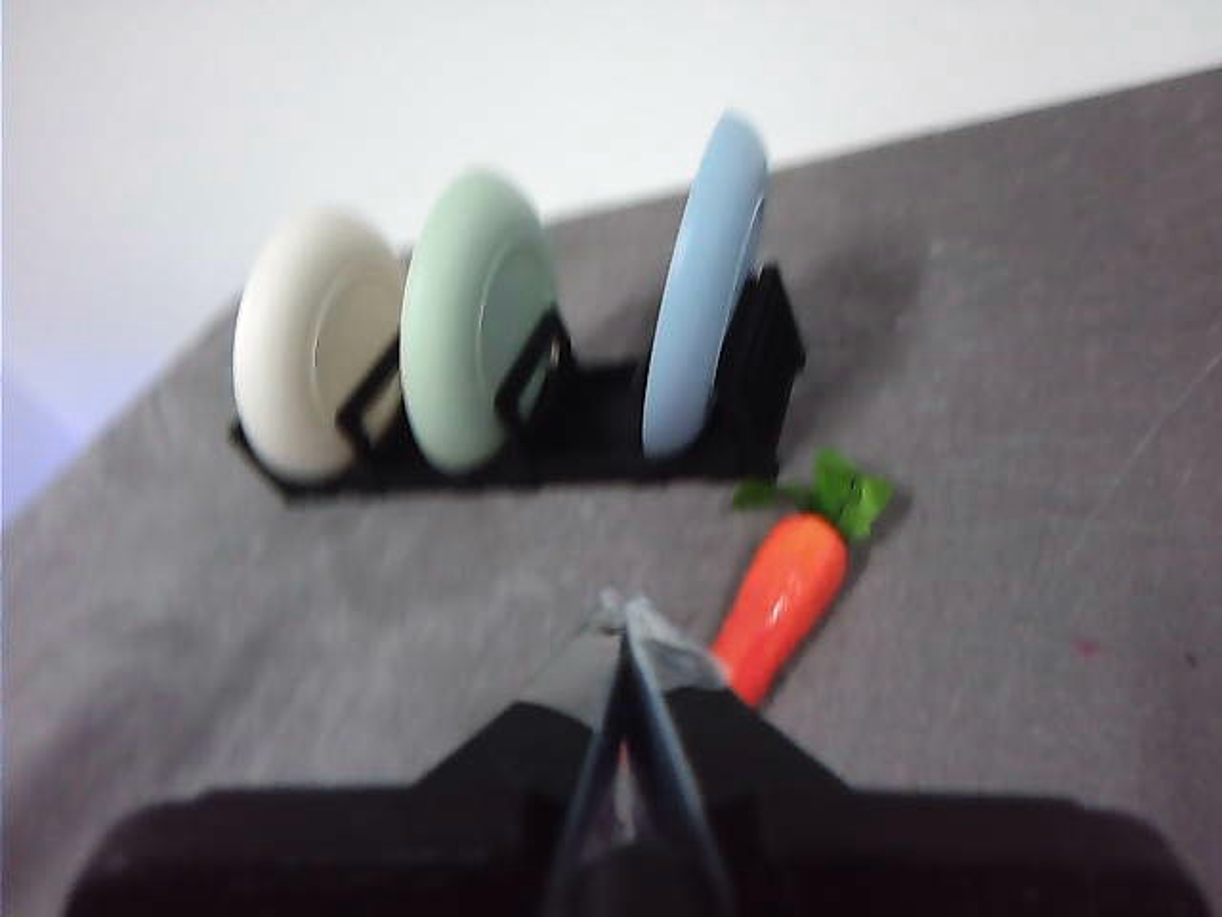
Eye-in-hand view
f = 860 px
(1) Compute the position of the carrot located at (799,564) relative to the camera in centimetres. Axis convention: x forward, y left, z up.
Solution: 40.9, -8.2, -5.2
